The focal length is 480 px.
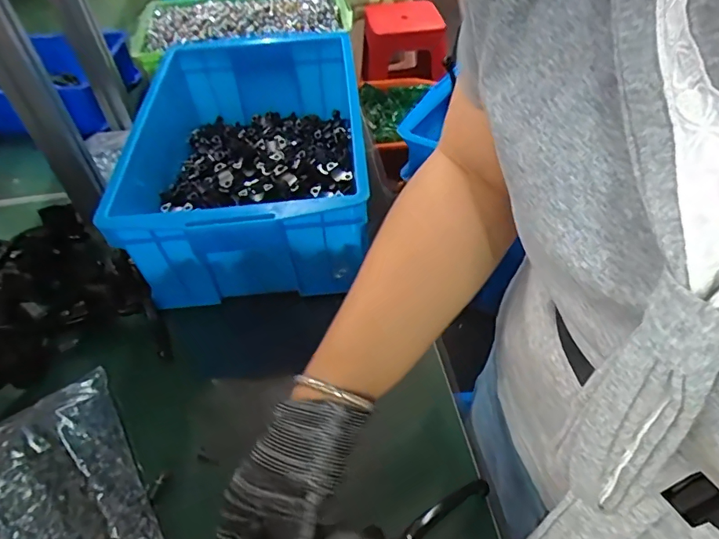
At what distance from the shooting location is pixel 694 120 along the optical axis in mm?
129

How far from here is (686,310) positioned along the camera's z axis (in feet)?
0.40

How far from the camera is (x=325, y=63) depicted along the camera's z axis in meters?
0.84

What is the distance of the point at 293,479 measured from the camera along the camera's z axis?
0.976 ft

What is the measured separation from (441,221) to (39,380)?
1.636ft

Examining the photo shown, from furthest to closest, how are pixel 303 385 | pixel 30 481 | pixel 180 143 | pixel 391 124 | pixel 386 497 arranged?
pixel 391 124, pixel 180 143, pixel 386 497, pixel 30 481, pixel 303 385

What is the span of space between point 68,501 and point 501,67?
0.52 m

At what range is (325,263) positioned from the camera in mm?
596

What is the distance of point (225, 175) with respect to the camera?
2.102ft

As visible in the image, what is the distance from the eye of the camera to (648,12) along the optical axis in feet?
0.46

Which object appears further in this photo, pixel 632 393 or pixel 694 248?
pixel 632 393

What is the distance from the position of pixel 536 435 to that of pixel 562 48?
236 millimetres

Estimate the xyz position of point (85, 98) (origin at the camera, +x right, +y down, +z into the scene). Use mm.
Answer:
(-481, -301, 843)

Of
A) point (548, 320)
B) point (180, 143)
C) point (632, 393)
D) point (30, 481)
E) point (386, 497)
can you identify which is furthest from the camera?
point (180, 143)

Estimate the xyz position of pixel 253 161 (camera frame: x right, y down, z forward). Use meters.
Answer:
(-0.148, -0.151, 0.669)

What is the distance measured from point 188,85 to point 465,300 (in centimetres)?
61.7

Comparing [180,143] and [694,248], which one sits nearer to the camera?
[694,248]

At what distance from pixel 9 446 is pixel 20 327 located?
6.61 inches

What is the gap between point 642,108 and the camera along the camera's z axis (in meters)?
0.14

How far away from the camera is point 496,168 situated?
1.155 feet

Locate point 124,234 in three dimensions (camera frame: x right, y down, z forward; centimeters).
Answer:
(-25.5, -3.8, 51.9)

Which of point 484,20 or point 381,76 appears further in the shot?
point 381,76

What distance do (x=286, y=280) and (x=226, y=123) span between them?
0.39m
